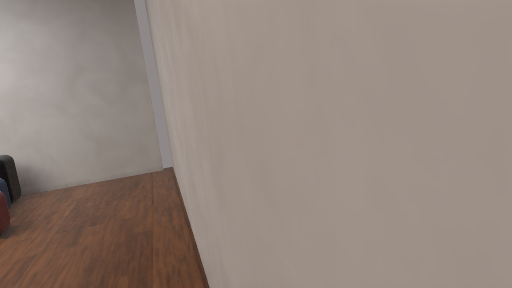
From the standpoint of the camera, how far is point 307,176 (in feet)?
1.097

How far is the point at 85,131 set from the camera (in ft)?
15.662

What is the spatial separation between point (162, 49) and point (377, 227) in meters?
2.455

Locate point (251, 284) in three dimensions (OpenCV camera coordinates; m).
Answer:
(-0.008, 0.259, 0.707)

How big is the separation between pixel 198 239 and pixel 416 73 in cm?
210.5

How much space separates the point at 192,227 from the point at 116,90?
283.2 centimetres

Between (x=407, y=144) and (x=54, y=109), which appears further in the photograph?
(x=54, y=109)

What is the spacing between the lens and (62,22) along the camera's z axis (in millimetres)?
4565

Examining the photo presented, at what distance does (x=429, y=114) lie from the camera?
0.567 feet

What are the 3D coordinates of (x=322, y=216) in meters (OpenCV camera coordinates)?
(0.055, 0.060, 0.317)

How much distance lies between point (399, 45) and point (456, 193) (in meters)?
0.074

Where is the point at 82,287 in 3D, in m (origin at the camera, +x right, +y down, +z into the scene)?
(-0.952, 0.787, 2.104)

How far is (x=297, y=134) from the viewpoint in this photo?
0.341 meters

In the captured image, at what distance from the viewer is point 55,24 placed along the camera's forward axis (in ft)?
14.923

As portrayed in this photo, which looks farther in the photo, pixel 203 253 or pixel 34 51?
pixel 34 51

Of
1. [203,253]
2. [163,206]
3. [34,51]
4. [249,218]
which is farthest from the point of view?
[34,51]

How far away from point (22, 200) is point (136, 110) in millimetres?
1657

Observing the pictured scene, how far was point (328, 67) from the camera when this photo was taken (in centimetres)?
26.1

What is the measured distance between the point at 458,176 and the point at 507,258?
0.035 meters

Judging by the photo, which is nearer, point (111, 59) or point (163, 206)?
point (163, 206)

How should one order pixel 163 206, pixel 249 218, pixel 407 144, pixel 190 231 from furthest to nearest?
pixel 163 206
pixel 190 231
pixel 249 218
pixel 407 144

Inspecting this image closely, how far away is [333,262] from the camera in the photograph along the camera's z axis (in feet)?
1.018

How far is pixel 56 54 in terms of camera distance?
180.66 inches
